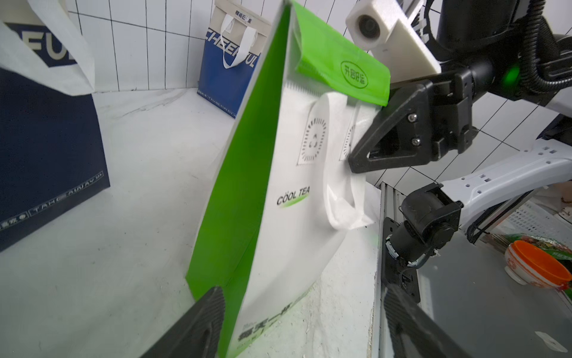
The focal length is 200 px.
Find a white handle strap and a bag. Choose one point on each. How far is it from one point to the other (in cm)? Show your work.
White handle strap: pixel (249, 36), depth: about 53.2 cm
Bag: pixel (284, 206), depth: about 12.3 cm
Gap in the image plane: about 39.0 cm
Depth gap = 53.2 - 12.3 = 40.9 cm
Straight-line distance = sqrt(gap in the image plane^2 + depth gap^2) = sqrt(39.0^2 + 40.9^2) = 56.5 cm
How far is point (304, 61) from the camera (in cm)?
9.0
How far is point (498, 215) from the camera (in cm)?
54.8
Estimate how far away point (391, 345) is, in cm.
8.1
